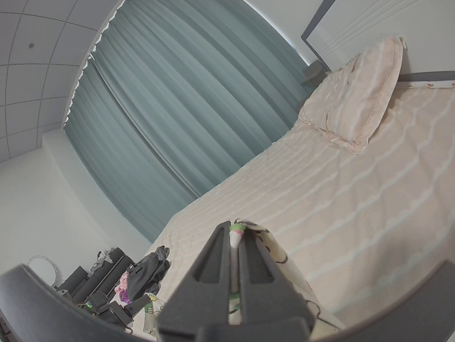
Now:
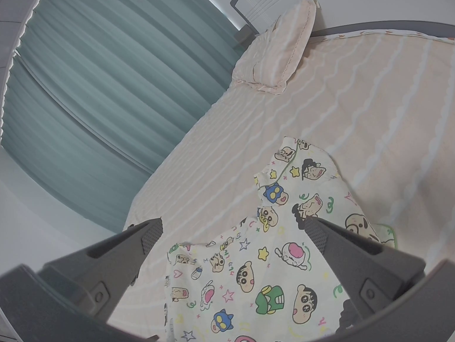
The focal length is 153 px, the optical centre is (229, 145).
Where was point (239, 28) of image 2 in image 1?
[309, 63]
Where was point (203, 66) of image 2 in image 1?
[268, 100]
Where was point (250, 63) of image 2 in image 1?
[322, 106]
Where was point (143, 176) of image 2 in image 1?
[189, 197]
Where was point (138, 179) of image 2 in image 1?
[184, 198]
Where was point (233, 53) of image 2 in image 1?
[300, 89]
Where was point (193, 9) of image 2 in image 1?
[262, 41]
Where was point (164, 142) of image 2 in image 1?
[218, 171]
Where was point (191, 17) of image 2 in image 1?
[259, 49]
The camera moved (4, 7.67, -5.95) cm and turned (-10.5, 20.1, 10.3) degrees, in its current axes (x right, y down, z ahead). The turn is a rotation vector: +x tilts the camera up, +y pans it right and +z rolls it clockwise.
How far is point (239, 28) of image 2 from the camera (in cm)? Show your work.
In image 1: (309, 63)
Lens distortion: too large to triangulate
Depth ≈ 118.0 cm
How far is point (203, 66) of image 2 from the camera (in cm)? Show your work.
In image 1: (268, 100)
Lens distortion: too large to triangulate
Depth ≈ 132.6 cm
